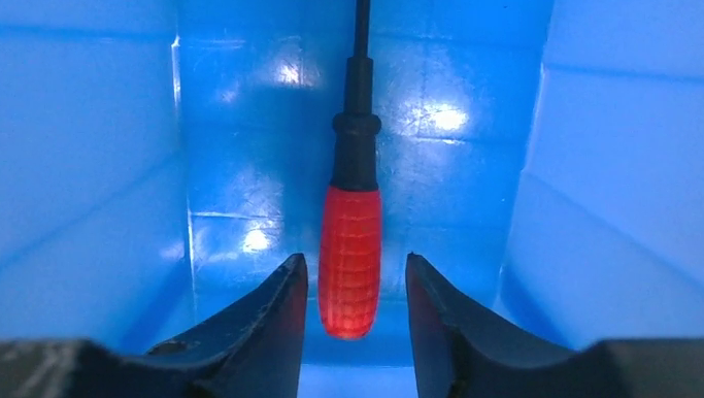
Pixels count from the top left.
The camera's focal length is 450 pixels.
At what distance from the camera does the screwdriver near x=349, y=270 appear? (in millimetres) It's roughly 156 millimetres from the lens.
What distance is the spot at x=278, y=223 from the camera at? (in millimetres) Close to 174 millimetres.
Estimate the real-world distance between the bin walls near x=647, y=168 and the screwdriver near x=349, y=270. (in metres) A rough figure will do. Just about 0.09 metres.
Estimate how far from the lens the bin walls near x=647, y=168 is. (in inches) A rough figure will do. 4 inches from the camera.
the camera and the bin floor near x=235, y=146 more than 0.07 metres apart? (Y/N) Y
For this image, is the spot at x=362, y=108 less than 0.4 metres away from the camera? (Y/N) Y
